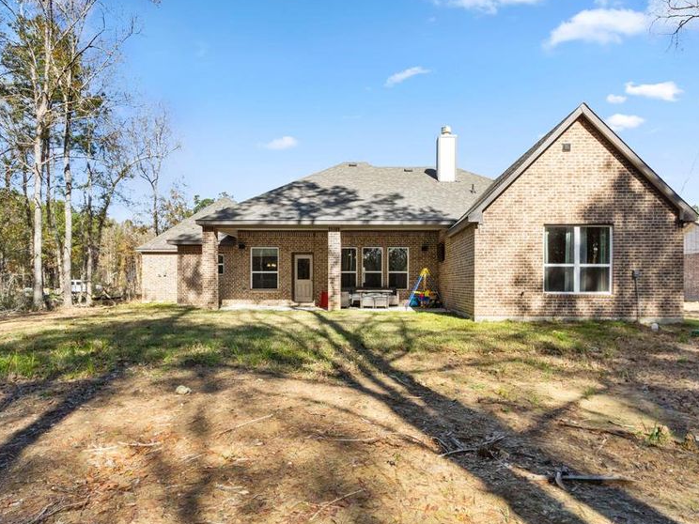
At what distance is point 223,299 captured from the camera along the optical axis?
18341 millimetres

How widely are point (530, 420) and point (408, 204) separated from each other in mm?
11899

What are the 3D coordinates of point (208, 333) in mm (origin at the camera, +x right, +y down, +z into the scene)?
(-3208, 1632, 10060)

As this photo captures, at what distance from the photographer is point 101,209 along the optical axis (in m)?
25.7

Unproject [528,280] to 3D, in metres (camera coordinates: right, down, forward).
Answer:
(4.93, 0.50, 11.91)

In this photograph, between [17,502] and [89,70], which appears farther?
[89,70]

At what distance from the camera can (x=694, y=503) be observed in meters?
3.08

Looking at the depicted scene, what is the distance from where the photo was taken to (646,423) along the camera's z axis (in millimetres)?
4782

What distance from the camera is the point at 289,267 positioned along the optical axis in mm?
18090

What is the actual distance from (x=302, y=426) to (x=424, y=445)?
3.98 ft

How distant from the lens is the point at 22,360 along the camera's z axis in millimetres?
7268

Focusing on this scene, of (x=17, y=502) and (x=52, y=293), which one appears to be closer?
(x=17, y=502)

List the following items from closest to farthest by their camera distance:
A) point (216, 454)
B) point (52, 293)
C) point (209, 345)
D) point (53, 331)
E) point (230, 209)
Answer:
point (216, 454) → point (209, 345) → point (53, 331) → point (230, 209) → point (52, 293)

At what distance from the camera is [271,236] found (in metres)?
17.9

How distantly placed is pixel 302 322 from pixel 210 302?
5.08 m

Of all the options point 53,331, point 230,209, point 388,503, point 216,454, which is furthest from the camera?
point 230,209

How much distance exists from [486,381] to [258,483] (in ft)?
13.4

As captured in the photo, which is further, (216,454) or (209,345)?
(209,345)

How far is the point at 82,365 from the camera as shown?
7.16 m

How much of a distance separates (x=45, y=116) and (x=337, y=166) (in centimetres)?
1159

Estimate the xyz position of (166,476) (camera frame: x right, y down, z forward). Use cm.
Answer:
(-143, 168, 350)

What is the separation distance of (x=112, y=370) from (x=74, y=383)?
70 cm

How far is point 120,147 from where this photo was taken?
23.3 metres
